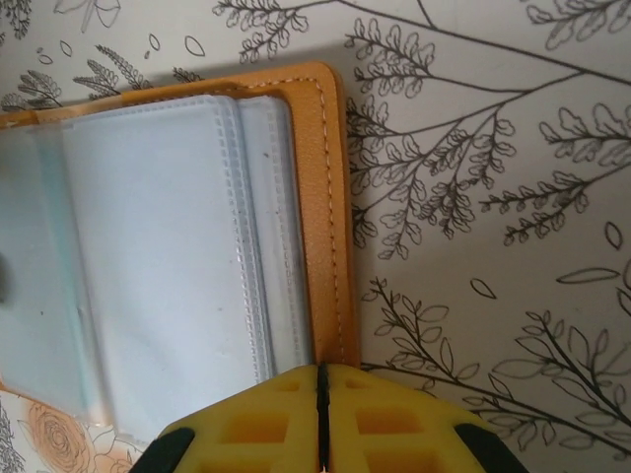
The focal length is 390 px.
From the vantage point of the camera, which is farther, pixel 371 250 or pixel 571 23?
pixel 371 250

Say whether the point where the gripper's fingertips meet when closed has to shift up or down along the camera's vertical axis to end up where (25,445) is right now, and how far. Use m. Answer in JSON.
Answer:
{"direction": "down", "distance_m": 0.057}

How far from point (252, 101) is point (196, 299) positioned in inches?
1.94

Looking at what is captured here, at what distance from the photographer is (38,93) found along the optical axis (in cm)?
12.0

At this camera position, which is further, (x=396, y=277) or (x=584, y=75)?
(x=396, y=277)

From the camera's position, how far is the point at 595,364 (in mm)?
72

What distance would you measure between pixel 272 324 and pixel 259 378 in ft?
0.051

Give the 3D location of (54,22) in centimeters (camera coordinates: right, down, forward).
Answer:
(-7.7, -6.3, 11.1)

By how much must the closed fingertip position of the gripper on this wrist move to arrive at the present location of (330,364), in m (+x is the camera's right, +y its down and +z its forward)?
(0.002, -0.006, -0.005)

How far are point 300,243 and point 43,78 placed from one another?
0.101 metres

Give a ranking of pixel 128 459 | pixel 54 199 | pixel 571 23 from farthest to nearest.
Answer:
pixel 128 459 → pixel 54 199 → pixel 571 23

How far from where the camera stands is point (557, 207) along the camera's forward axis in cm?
6.9

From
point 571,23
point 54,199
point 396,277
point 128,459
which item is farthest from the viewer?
point 128,459

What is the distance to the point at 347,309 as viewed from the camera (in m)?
0.086

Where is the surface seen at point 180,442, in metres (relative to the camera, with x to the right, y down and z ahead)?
(-0.022, 0.033, 0.060)

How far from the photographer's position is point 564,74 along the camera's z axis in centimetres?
6.5

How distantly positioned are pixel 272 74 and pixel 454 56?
0.037 m

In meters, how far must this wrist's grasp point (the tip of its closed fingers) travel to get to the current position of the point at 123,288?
0.060

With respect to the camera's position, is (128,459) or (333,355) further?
(128,459)

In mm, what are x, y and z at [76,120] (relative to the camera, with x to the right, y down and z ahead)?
(-62, -30, 98)

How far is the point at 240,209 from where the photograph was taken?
3.28 inches

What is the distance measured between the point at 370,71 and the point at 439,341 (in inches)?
2.31

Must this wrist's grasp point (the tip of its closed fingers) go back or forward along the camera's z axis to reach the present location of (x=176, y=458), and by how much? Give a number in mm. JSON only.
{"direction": "back", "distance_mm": 37}

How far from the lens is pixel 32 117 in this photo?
11.9 centimetres

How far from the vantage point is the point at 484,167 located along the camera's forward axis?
0.239ft

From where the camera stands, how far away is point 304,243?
8.6cm
